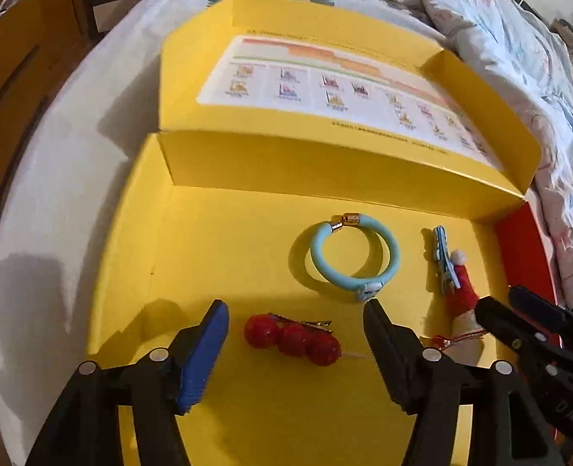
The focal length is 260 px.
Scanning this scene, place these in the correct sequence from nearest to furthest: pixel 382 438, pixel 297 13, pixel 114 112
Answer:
pixel 382 438 < pixel 114 112 < pixel 297 13

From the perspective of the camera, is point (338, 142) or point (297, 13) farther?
point (297, 13)

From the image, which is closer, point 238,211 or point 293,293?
point 293,293

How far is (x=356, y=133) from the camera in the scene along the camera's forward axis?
160mm

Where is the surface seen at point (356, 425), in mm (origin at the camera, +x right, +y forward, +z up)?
(43, 128, -120)

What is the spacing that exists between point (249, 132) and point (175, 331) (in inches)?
4.92

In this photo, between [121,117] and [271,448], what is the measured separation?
27.1cm

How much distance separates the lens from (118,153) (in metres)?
0.17

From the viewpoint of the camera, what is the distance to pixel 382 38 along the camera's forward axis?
27.6 cm

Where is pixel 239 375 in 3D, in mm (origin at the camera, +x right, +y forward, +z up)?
(-28, 134, -82)

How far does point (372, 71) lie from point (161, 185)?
0.24m

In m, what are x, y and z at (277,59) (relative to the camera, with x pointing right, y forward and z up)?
(-0.010, 0.209, 0.162)

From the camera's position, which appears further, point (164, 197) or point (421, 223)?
point (421, 223)

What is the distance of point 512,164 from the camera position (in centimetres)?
19.0

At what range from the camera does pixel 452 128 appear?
205 mm

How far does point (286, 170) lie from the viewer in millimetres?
171

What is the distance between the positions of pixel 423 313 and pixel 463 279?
4.0cm

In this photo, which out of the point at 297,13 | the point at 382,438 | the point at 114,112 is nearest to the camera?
the point at 382,438

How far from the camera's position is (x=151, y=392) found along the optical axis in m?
0.06

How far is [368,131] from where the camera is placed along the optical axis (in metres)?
0.17

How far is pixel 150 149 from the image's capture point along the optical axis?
0.439ft

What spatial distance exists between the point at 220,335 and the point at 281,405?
0.228 feet

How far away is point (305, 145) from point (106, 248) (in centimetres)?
12.4
